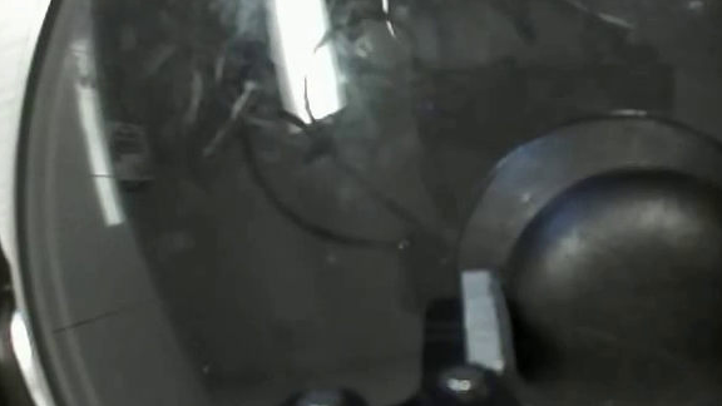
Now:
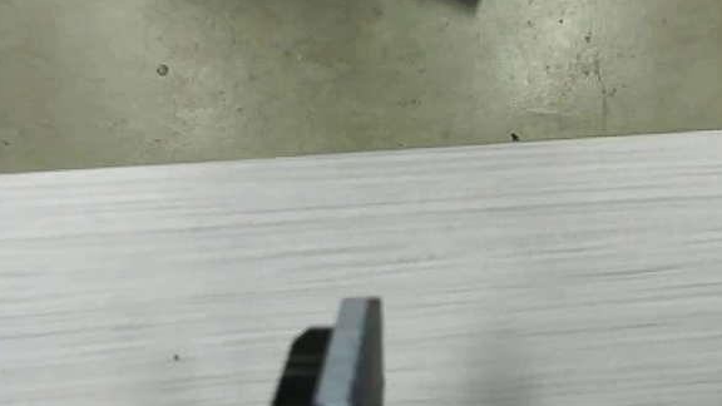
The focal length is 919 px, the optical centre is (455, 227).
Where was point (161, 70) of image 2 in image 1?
out of view
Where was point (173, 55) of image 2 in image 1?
out of view
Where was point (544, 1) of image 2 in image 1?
out of view
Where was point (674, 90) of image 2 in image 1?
out of view
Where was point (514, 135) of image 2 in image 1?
out of view
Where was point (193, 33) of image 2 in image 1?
out of view
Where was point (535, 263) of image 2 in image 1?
out of view
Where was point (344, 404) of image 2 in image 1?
on the gripper
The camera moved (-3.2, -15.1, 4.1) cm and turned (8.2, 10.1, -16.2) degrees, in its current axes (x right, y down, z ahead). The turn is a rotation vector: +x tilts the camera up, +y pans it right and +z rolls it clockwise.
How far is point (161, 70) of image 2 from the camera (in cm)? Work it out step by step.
In image 1: out of view, so can't triangulate
Estimated depth ≈ 115.4 cm
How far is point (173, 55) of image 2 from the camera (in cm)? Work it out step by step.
In image 1: out of view, so can't triangulate
Estimated depth ≈ 115.4 cm
